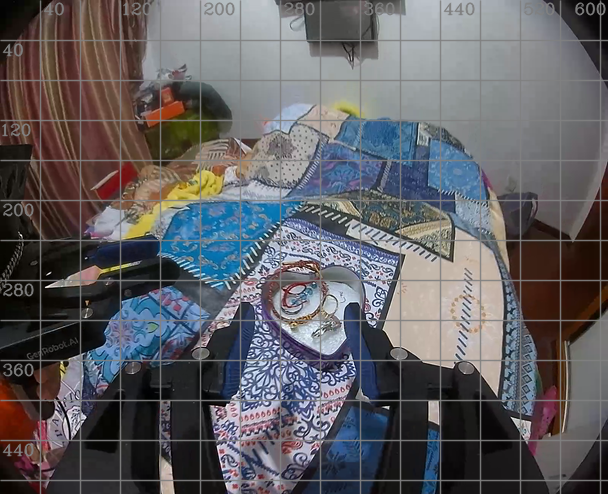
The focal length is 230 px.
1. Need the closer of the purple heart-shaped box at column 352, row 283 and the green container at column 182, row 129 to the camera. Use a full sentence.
The nearer to the camera, of the purple heart-shaped box at column 352, row 283 and the green container at column 182, row 129, is the purple heart-shaped box.
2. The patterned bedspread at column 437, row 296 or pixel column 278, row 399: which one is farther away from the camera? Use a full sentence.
As for the patterned bedspread at column 437, row 296 and pixel column 278, row 399, the farther away is the patterned bedspread at column 437, row 296.
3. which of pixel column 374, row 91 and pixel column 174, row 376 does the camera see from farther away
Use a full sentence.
Comparing pixel column 374, row 91 with pixel column 174, row 376, the object at greater depth is pixel column 374, row 91.
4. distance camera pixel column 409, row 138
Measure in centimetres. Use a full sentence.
The image puts pixel column 409, row 138 at a depth of 63.3 cm.
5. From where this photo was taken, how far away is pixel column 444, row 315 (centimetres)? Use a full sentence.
By my estimate, pixel column 444, row 315 is 22.6 cm from the camera.
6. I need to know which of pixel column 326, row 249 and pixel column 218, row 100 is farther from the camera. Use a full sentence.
As for pixel column 326, row 249 and pixel column 218, row 100, the farther away is pixel column 218, row 100.
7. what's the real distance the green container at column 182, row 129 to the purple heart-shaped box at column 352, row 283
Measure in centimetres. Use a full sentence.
The 3D distance between the green container at column 182, row 129 and the purple heart-shaped box at column 352, row 283 comes to 166.1 cm.
